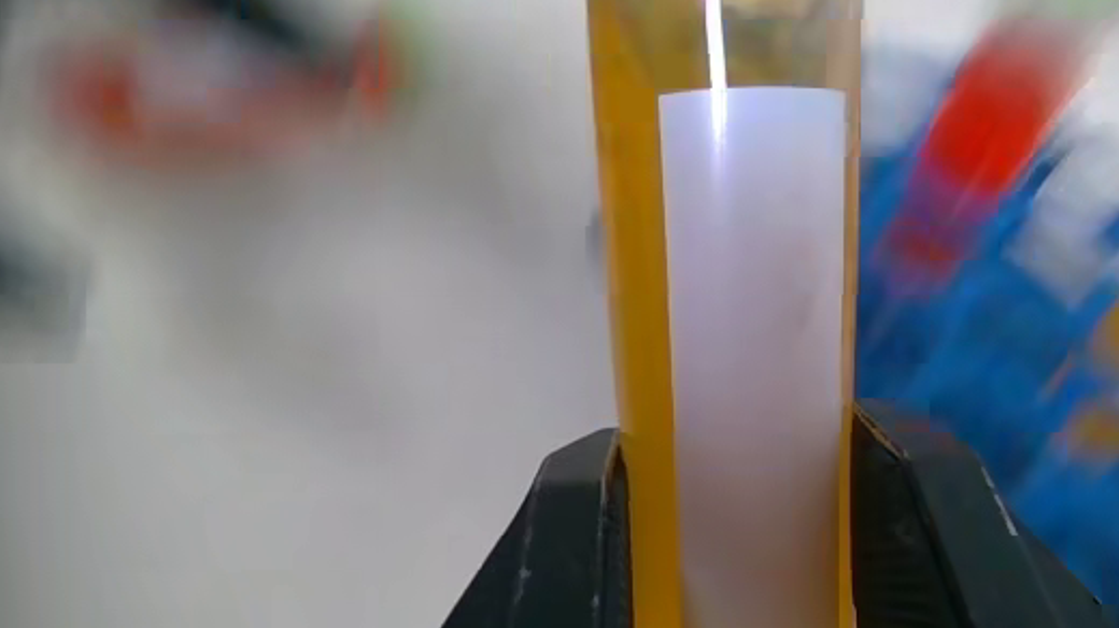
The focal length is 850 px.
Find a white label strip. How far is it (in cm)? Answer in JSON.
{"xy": [756, 151], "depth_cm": 7.8}
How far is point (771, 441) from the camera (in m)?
0.084
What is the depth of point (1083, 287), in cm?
22.1
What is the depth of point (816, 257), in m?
0.082
